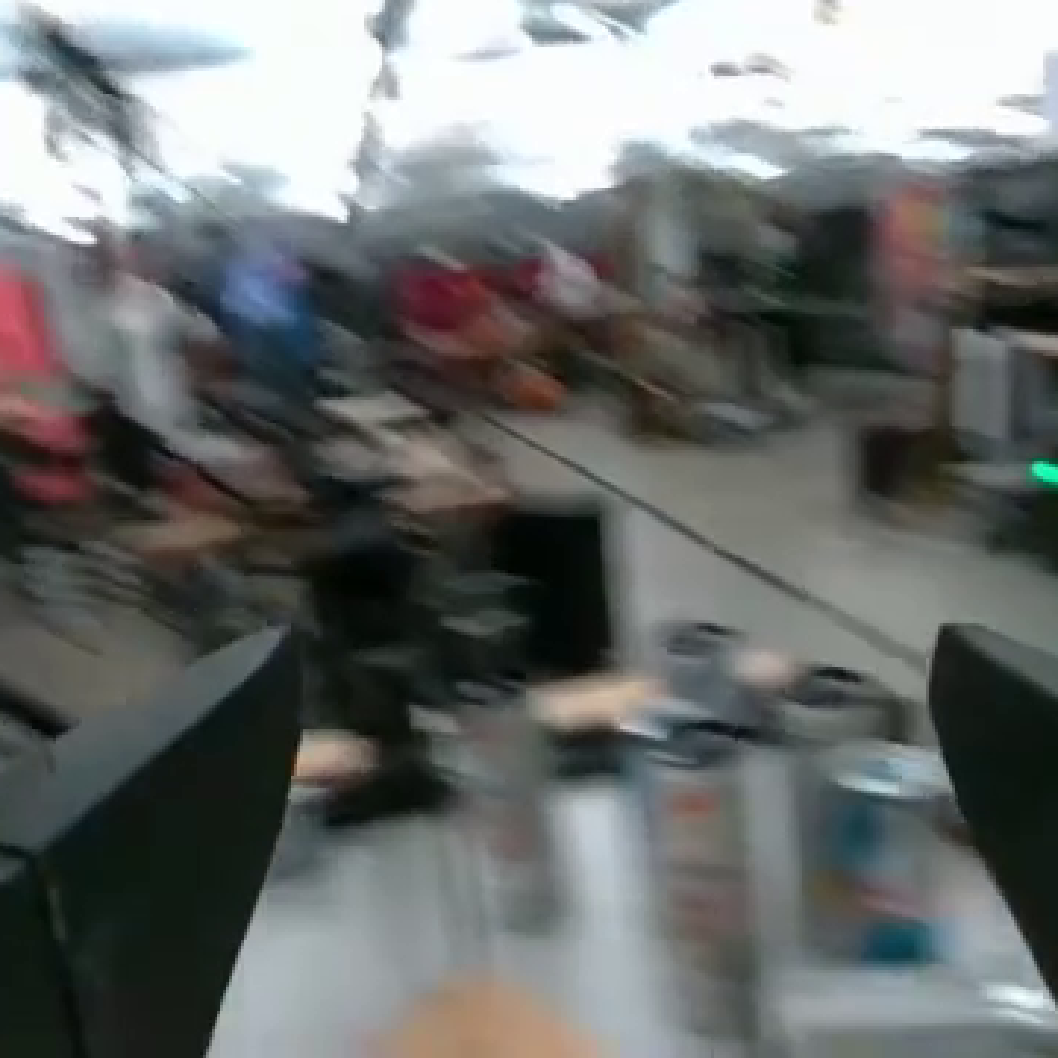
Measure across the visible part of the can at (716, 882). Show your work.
True size ≈ 4.8 cm
Edge pixels: (656, 888), (749, 879)
Size in the image = √((749 - 656)² + (888 - 879)²) = 93 px
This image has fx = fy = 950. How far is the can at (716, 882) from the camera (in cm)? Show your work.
Depth = focal length · true size / size in the image = 950 · 4.8 / 93 = 49.0 cm
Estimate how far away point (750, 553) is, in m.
3.784
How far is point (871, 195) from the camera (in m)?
4.406
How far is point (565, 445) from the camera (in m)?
5.059
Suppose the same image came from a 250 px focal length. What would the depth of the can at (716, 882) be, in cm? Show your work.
Depth = focal length · true size / size in the image = 250 · 4.8 / 93 = 12.9 cm
